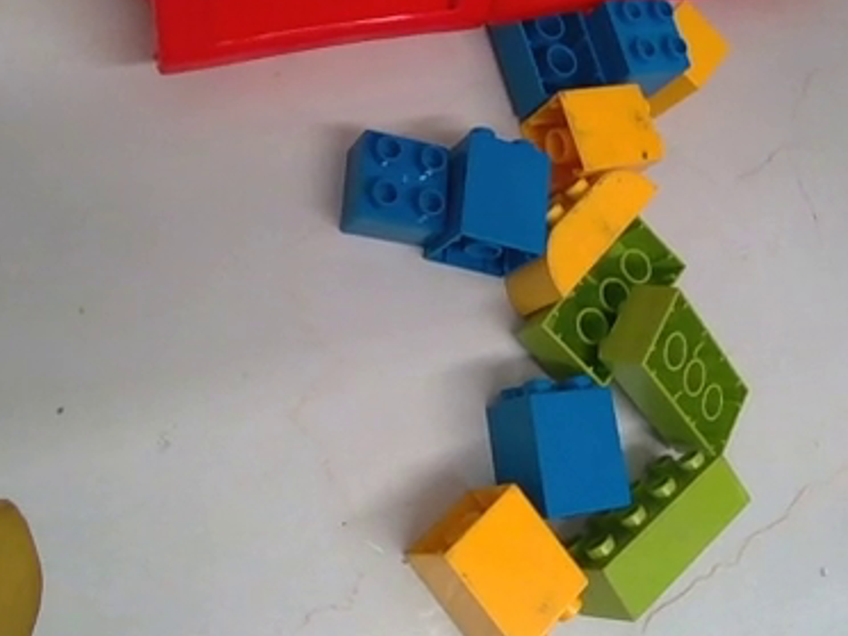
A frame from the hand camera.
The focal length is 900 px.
Q1. Which way, right or left, should the yellow brick at (593,210) be shifted to be centred horizontally in the image?
A1. Left

Q2. For a robot that picked up the blue brick at (397,176), which way would it carry it to reach the yellow brick at (593,210), left or right in the frame?
A2. Right

Q3. Getting the blue lego at (552,429) to the blue brick at (397,176) means moving it which way on screen, right or left?
A3. Left

